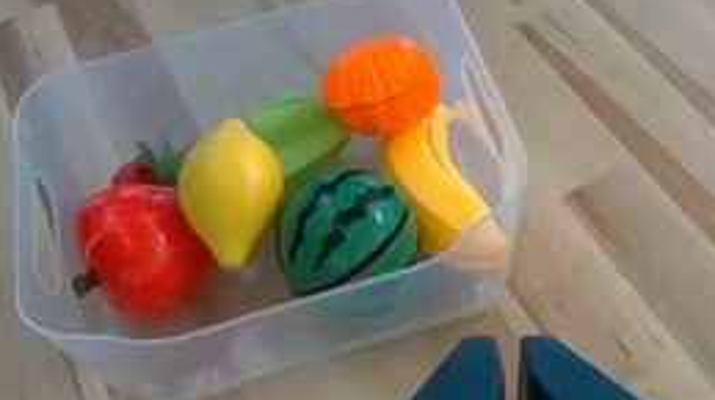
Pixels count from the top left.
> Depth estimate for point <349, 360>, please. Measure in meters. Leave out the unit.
0.390
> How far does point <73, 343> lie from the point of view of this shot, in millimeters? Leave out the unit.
344
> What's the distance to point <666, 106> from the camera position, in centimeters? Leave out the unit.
45.1
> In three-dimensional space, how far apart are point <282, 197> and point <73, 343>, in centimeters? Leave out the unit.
10.4
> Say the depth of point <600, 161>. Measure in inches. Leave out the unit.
17.2
